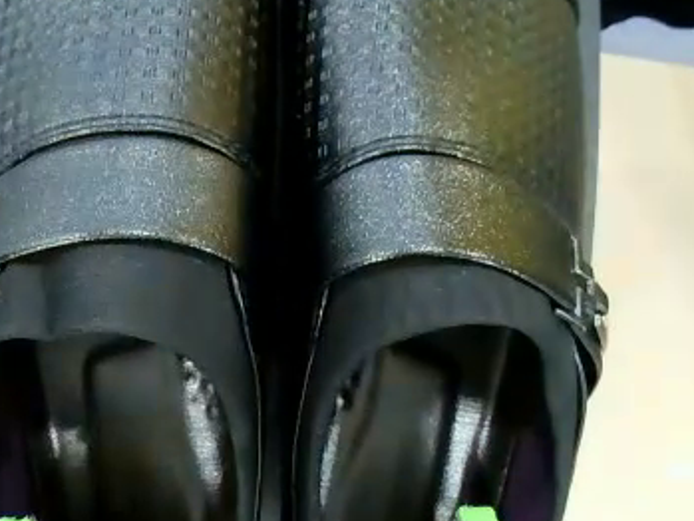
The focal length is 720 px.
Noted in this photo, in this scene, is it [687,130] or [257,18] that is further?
[687,130]

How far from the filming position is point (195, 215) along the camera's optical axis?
0.131 metres

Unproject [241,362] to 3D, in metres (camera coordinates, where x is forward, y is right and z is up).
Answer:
(0.125, -0.018, -0.018)

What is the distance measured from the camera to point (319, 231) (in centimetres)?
14.4

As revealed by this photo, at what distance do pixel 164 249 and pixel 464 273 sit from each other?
2.17 inches

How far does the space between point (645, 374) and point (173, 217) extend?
0.276m

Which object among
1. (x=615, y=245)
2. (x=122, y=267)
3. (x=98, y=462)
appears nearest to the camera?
(x=122, y=267)

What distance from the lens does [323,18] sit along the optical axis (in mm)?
155

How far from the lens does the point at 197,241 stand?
12.9 centimetres

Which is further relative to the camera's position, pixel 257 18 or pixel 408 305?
pixel 257 18

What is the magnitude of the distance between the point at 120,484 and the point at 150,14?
0.101 m

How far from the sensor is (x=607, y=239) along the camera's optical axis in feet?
1.097

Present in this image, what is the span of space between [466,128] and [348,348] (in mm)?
52

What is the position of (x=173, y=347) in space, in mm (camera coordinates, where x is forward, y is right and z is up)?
(120, -30, -15)

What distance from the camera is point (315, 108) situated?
0.153 m

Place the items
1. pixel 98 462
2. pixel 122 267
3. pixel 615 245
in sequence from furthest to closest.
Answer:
pixel 615 245
pixel 98 462
pixel 122 267

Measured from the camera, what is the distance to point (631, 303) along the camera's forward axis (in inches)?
13.11

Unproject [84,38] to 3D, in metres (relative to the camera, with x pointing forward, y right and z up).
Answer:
(0.140, -0.054, 0.048)

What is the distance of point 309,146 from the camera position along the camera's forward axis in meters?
0.151

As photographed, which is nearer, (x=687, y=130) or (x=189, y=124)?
(x=189, y=124)

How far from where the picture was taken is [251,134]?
14.9 centimetres

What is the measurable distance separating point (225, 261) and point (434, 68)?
6.0cm

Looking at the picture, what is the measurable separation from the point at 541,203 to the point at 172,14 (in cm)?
8.7
